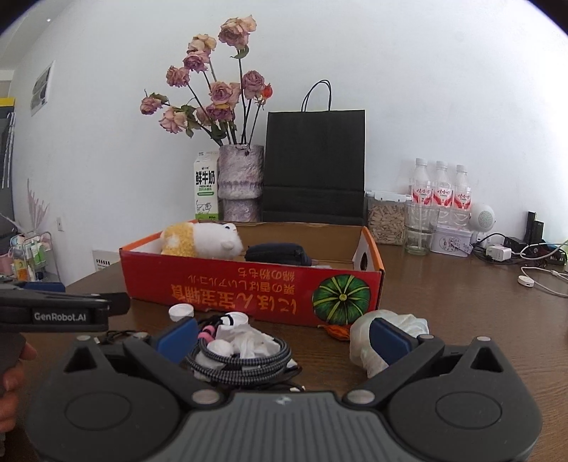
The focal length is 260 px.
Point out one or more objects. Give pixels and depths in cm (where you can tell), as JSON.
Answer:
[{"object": "red cardboard box", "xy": [249, 288], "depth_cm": 27.7}, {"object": "coiled braided black-and-white cable", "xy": [238, 362]}]

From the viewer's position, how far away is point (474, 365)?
0.065 m

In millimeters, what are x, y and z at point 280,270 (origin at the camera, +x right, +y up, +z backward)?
(-4, -14, -262)

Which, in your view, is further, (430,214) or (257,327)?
(430,214)

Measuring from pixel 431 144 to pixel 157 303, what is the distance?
741mm

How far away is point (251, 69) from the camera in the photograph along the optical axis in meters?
0.669

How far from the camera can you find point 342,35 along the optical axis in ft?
1.853

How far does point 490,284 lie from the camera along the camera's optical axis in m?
0.378

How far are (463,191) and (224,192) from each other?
65.2 centimetres

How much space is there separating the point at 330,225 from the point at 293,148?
27.2 centimetres

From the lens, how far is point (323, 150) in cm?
59.9

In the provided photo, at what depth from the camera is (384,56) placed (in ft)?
1.828

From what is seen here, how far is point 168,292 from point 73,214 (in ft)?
4.291

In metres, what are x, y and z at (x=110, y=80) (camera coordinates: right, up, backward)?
(-0.798, 0.804, -0.805)

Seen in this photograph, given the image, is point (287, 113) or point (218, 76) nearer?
point (287, 113)

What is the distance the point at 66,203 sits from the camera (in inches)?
42.76

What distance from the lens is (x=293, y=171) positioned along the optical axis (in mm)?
634

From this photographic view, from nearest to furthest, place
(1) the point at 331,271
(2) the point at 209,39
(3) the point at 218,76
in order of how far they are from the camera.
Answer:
(1) the point at 331,271
(2) the point at 209,39
(3) the point at 218,76
